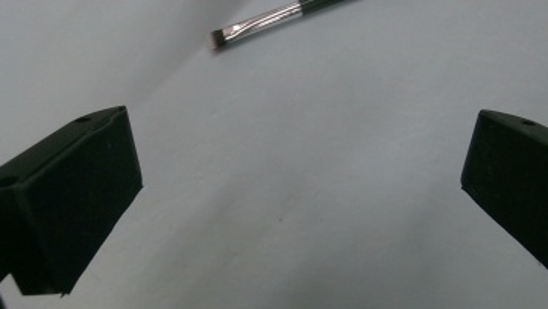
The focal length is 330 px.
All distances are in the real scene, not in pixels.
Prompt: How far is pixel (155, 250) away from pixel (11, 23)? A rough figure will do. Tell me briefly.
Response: I get 14 cm.

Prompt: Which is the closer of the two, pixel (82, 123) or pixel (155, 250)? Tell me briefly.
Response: I'd say pixel (82, 123).

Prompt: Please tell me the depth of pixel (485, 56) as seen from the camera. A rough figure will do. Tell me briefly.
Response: It's roughly 16 cm from the lens.

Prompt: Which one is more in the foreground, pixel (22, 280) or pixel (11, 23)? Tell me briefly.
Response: That would be pixel (22, 280).

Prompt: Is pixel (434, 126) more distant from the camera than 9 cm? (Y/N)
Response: Y.

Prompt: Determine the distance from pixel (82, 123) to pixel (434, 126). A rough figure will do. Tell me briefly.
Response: I get 14 cm.

